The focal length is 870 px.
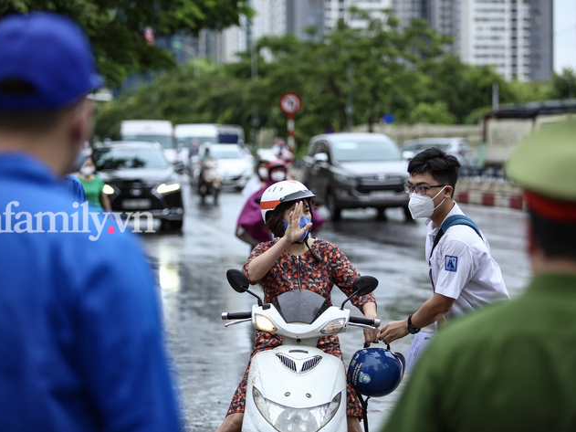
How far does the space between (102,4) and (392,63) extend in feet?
82.4

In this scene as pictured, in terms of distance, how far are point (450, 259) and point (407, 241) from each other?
430 inches

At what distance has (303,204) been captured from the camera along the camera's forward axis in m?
4.31

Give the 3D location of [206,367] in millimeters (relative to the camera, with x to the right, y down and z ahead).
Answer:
(-609, 1135, 6542)

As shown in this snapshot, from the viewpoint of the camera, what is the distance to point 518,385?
1549 millimetres

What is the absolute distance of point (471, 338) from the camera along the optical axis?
1585mm

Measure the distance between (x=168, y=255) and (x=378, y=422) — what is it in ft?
26.4

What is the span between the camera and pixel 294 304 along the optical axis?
12.2 ft

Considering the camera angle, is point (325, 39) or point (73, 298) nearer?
point (73, 298)

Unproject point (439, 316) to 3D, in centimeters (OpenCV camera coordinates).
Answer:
(67, 45, 388)

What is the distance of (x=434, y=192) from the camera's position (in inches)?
162

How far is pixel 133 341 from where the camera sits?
1.58 meters

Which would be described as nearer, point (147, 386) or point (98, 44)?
point (147, 386)

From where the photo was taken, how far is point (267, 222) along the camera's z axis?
441 centimetres

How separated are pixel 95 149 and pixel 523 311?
16.1 metres

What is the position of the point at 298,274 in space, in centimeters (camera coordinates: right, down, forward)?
(5, 28, 418)

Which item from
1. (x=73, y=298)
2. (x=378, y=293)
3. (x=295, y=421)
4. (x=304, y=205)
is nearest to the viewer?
(x=73, y=298)

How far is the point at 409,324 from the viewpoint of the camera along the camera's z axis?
12.9 feet

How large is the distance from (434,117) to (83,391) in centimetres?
7301

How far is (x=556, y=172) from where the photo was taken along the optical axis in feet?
5.17

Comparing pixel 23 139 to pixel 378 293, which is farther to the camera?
pixel 378 293

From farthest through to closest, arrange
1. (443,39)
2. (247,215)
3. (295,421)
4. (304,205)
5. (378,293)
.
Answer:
(443,39)
(378,293)
(247,215)
(304,205)
(295,421)

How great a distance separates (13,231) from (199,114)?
257ft
